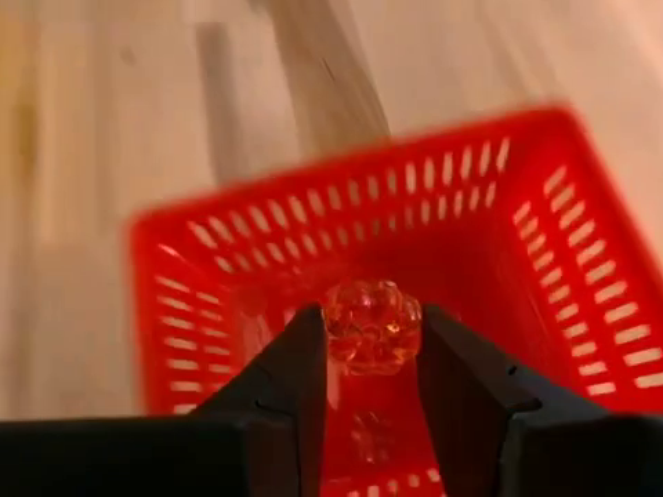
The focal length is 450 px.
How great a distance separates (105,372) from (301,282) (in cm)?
8.7

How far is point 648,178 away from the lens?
191 millimetres

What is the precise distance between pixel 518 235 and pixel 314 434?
137 millimetres

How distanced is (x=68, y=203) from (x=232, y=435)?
215 mm

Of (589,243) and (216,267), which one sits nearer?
(589,243)

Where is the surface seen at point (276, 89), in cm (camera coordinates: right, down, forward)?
(-2.7, -8.0, 22.4)

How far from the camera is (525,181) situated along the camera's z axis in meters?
0.165

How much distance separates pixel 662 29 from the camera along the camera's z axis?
0.713ft

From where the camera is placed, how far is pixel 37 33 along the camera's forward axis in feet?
0.827

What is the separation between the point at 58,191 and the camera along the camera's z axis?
214 millimetres

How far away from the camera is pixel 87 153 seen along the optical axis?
220 mm

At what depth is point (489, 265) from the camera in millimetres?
181

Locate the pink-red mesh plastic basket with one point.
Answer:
[578, 262]

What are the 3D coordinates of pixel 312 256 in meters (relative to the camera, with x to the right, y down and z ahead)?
(-0.007, 0.003, 0.183)

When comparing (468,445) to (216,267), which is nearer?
(468,445)

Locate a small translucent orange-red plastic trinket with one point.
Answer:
[369,327]

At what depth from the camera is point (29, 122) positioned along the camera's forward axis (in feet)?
0.755

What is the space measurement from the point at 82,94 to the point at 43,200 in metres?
0.062

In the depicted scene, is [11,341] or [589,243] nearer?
[589,243]
